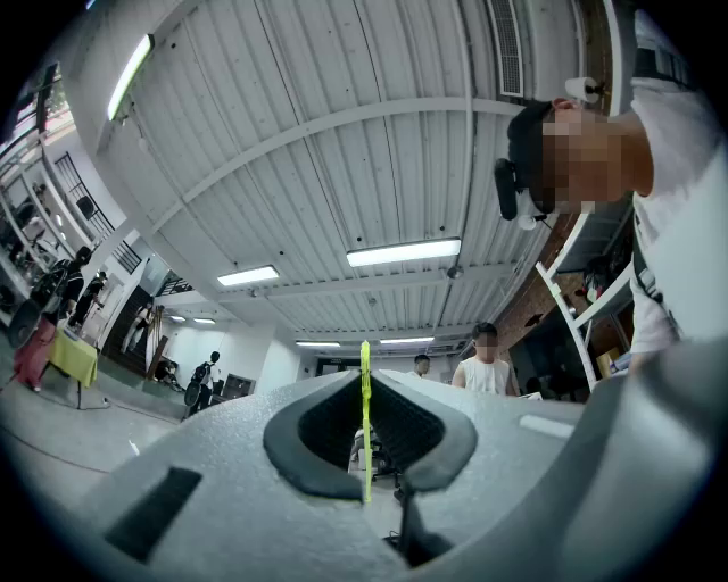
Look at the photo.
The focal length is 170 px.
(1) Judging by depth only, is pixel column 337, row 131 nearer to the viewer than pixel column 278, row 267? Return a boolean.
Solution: true
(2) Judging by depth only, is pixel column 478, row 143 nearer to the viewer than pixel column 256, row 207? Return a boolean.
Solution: true
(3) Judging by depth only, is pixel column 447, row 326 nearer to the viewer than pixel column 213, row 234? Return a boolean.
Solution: false
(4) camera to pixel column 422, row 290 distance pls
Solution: 3.01 meters or so.
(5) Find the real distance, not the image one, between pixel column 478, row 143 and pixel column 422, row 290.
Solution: Estimated: 2.33 meters.
